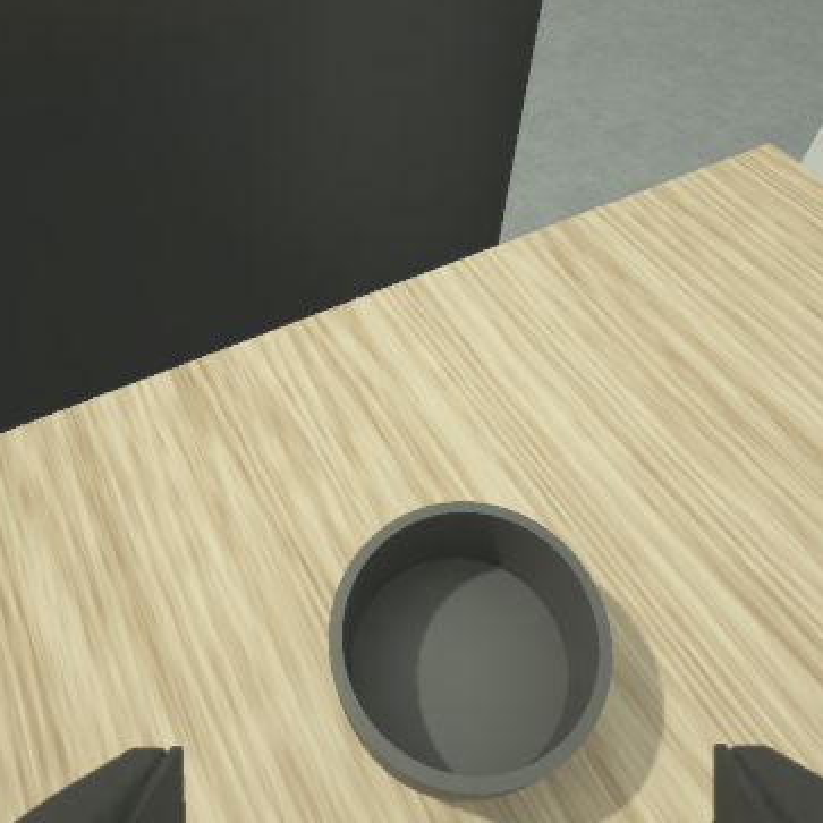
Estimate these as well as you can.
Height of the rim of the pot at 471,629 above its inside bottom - 4.2 cm
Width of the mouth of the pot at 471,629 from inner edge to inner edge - 9.2 cm
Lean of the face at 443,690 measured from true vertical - 90 degrees
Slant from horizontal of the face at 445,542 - 87 degrees
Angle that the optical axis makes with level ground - 55 degrees
